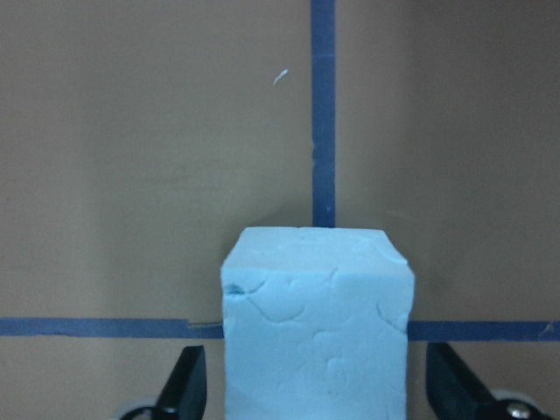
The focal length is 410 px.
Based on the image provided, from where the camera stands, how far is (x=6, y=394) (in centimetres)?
20.9

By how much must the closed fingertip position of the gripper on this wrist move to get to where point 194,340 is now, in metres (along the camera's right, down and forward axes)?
(-0.055, 0.005, 0.036)

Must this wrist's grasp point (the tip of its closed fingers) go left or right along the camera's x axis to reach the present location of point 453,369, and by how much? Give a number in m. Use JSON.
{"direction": "right", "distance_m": 0.040}

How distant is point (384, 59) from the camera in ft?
0.546

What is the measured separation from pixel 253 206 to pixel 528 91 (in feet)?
0.407

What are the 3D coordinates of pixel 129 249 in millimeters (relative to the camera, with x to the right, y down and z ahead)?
(-71, 18, 189)

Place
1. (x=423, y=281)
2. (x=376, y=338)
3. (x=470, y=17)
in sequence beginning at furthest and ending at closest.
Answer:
(x=423, y=281) > (x=470, y=17) > (x=376, y=338)

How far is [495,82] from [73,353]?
0.754 feet

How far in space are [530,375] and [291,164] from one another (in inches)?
5.86

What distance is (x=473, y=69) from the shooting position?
0.542ft

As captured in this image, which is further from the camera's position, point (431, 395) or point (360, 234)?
point (360, 234)

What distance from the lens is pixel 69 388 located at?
8.09 inches

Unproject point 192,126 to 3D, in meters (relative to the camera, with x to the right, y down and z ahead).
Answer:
(-0.039, -0.037, 0.177)

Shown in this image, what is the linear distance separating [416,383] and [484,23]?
0.462 ft

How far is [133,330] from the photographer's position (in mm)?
197

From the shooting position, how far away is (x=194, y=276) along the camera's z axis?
0.190 metres

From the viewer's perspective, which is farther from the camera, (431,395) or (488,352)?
(488,352)

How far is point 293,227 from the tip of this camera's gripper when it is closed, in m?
0.054

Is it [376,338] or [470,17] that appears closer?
[376,338]

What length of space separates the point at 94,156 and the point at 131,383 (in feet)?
0.371

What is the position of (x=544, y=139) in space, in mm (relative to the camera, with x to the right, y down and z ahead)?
(109, -30, 169)

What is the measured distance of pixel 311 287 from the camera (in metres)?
0.125

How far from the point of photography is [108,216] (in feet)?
0.613

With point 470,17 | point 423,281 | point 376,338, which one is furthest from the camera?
point 423,281

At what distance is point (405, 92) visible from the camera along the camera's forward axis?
168 millimetres

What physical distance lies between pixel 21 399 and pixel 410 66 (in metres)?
0.248

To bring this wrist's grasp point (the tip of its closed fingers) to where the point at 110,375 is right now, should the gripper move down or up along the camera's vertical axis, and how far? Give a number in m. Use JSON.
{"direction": "down", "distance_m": 0.025}
